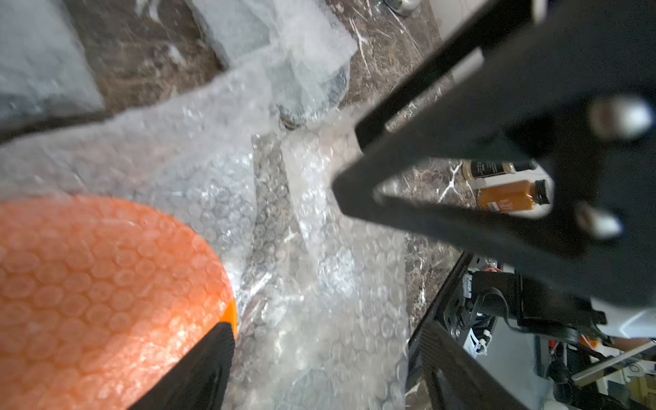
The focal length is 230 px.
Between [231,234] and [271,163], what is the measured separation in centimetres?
6.8

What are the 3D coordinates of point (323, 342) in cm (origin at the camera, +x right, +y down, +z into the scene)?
(-0.1, 12.0, 21.3)

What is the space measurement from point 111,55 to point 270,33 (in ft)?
0.365

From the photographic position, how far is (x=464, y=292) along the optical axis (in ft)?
1.192

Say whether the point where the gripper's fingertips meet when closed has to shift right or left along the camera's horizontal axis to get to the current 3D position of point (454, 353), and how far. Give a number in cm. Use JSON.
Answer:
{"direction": "right", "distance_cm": 4.2}

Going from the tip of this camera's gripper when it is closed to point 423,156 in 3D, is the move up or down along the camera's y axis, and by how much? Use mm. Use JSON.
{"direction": "up", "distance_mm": 62}

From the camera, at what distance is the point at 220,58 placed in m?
0.173

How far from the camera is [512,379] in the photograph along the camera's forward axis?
454 millimetres

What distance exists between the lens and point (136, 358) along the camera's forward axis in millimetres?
131

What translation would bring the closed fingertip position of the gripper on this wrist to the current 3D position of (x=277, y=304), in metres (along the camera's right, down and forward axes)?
(-0.039, 0.028, 0.097)

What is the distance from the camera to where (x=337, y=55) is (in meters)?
0.222

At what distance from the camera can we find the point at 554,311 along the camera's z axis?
273 mm

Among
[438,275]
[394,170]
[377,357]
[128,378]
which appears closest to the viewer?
[394,170]

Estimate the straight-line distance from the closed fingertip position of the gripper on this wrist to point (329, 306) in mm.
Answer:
134

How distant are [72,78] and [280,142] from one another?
5.15 inches

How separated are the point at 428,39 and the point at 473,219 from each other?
51.0cm

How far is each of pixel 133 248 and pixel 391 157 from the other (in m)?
0.149

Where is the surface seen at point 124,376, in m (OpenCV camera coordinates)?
(-0.111, 0.089, 0.126)

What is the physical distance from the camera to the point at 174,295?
14.2cm

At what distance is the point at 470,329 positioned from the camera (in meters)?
0.380

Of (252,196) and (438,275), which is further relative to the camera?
(438,275)

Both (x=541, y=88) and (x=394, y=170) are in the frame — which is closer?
(x=541, y=88)

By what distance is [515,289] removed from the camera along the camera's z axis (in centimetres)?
32.5

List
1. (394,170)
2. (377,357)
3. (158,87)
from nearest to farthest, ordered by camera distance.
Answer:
(394,170), (158,87), (377,357)

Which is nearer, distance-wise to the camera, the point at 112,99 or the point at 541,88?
the point at 541,88

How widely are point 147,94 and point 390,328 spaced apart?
0.309 m

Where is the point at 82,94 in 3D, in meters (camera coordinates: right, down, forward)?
(-0.128, -0.055, 0.121)
